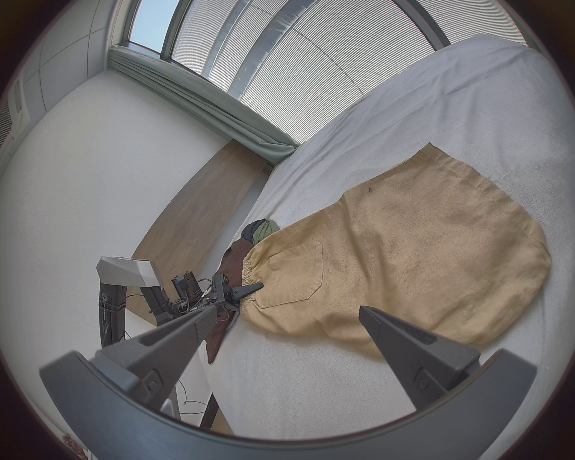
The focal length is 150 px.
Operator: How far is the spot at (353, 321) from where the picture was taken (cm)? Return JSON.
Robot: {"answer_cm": 14.9}
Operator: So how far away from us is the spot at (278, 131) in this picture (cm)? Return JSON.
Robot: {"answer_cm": 110.8}
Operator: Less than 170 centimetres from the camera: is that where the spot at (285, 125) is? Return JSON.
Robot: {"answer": true}
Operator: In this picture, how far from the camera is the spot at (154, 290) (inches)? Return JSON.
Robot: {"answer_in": 11.2}
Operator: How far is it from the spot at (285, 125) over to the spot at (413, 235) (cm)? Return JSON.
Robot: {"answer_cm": 127.7}
